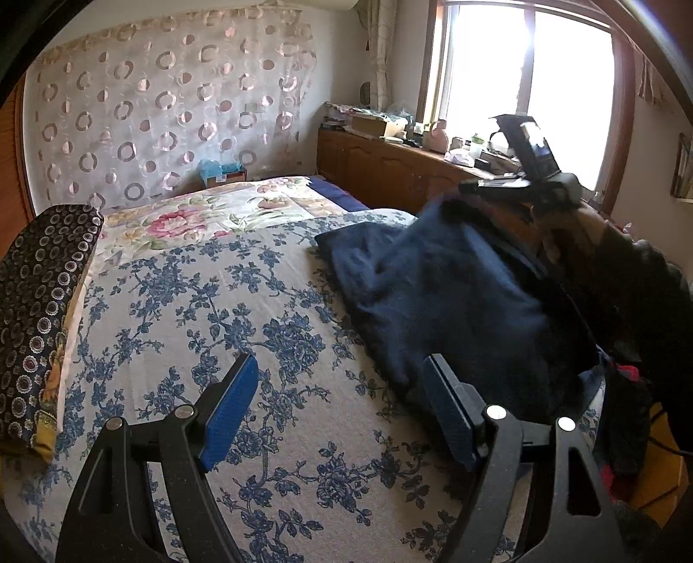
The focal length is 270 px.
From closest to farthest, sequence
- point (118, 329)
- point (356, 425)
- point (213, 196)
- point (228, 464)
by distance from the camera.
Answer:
1. point (228, 464)
2. point (356, 425)
3. point (118, 329)
4. point (213, 196)

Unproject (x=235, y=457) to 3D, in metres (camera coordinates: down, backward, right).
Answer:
(0.106, -0.140, -0.067)

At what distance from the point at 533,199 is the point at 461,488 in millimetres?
265

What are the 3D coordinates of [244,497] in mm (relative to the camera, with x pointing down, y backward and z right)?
(124, -119, -58)

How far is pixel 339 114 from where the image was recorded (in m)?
1.802

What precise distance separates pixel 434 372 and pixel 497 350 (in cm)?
12.8

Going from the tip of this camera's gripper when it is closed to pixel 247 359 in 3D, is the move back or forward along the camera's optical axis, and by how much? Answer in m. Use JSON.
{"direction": "back", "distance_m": 0.024}

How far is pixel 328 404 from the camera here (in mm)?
182

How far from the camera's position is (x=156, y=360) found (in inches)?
7.21

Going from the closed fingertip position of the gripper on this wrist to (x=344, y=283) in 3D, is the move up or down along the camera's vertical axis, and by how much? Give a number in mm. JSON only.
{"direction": "up", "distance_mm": 44}

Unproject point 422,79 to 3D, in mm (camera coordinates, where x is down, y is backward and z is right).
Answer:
(-1596, -1460, 618)

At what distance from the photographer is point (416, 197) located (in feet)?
4.857

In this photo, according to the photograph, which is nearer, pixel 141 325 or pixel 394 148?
pixel 141 325

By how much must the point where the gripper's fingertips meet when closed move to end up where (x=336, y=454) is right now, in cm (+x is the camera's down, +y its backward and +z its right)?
(7.1, -2.3, -0.2)

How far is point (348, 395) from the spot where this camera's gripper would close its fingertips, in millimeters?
73

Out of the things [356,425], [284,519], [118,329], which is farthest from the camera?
[118,329]

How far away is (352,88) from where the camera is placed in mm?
1895

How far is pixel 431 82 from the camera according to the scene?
144.5 centimetres

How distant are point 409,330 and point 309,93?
224.3cm

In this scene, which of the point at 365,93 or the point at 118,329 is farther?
the point at 365,93

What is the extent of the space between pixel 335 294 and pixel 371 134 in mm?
1717

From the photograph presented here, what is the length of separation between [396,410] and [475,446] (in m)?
0.129

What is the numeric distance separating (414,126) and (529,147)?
1.861 m

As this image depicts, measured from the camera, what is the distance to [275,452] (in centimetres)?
14.8

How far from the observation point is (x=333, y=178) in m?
2.053

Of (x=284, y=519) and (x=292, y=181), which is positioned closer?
(x=284, y=519)

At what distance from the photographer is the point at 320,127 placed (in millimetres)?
1978
